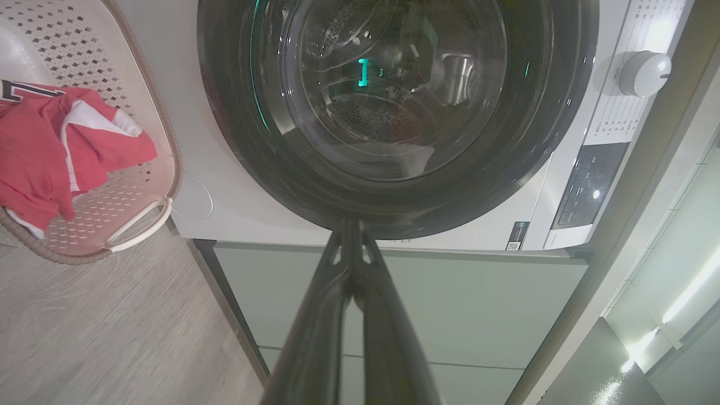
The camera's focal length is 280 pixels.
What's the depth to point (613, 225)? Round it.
Roughly 49 cm.
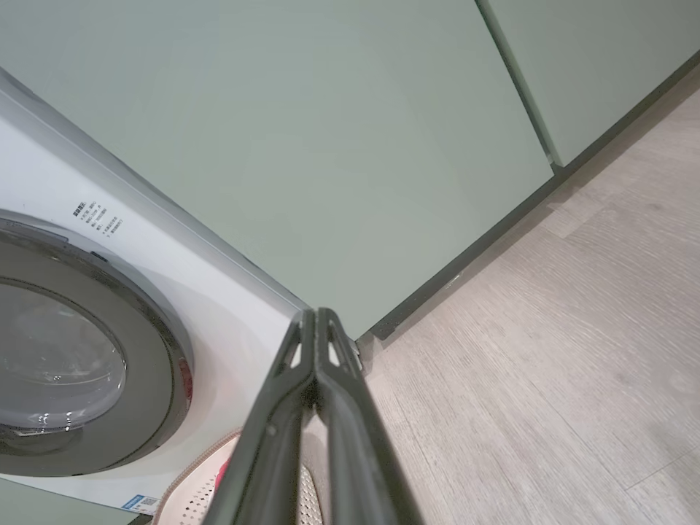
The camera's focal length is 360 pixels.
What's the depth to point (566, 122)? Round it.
Roughly 57 cm.
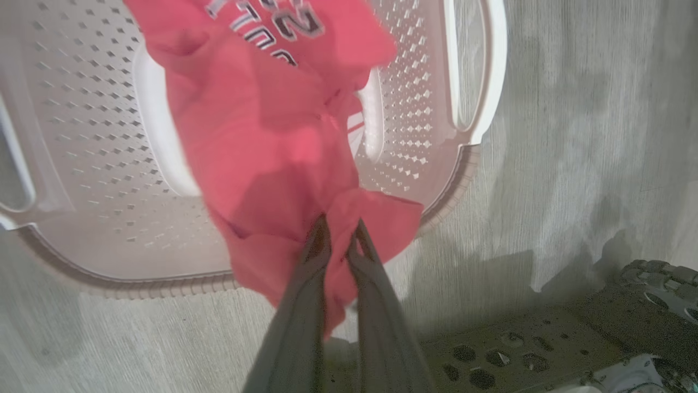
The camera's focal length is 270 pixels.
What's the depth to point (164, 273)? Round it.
Roughly 18 cm.
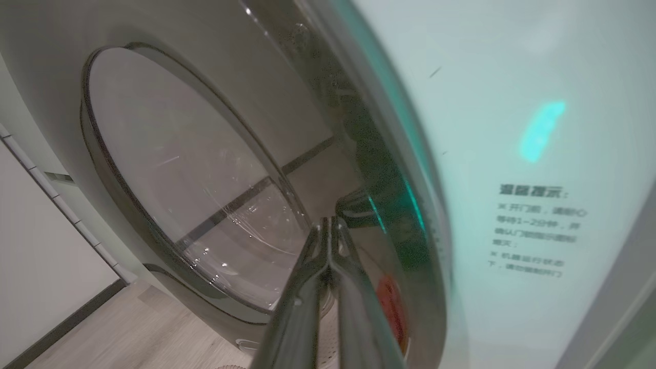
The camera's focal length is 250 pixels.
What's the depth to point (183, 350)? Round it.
Roughly 68 cm.
